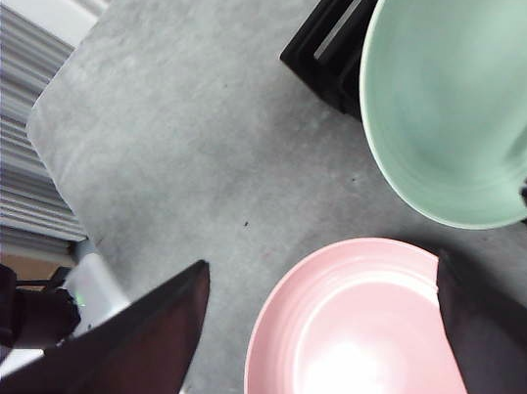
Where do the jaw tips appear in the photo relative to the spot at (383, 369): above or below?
above
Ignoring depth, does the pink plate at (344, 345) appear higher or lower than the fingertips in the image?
lower
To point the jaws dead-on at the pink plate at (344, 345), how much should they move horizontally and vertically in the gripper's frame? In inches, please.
right 0.7 / down 7.4
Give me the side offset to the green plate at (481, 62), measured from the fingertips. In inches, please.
right 4.2
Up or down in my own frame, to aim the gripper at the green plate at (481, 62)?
up
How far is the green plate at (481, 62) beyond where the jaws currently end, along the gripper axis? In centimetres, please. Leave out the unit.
19.7
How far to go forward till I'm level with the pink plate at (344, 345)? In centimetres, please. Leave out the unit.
17.4
